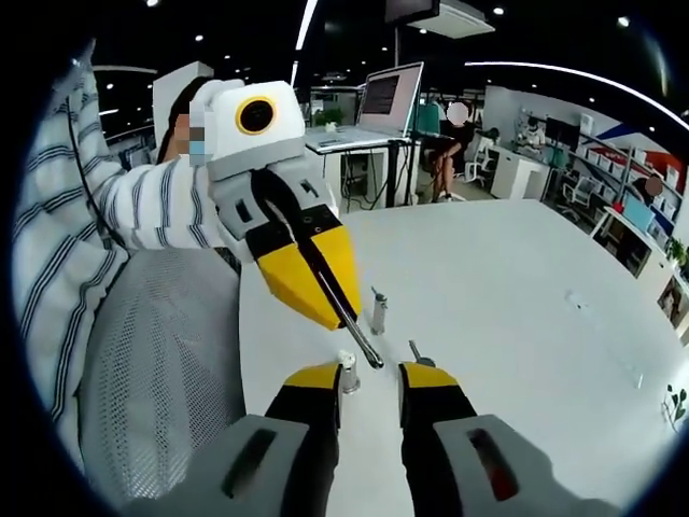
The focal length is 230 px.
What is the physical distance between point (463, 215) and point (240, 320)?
0.581 m

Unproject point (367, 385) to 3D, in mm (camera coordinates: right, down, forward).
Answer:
(9, 134, 227)

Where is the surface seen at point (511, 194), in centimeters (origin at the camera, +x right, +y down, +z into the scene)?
(223.7, -101.7, 271.0)

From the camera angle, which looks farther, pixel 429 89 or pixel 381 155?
pixel 381 155

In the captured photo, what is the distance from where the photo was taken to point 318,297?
0.326 ft

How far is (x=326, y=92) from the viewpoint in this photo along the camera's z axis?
4001 millimetres

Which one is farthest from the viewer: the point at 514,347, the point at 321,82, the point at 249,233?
the point at 321,82

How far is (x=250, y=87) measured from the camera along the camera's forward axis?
9.7 centimetres

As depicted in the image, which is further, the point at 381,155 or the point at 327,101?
the point at 327,101

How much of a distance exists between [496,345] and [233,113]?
37.2 cm

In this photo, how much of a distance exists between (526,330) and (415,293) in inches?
7.73

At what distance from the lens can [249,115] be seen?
108 millimetres

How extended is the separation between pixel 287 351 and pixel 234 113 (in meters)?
0.254

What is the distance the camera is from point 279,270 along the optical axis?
102 millimetres

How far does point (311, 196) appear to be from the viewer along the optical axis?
13.7cm

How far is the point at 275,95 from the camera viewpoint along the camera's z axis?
10.8 centimetres

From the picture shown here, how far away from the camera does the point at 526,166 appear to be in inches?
97.57
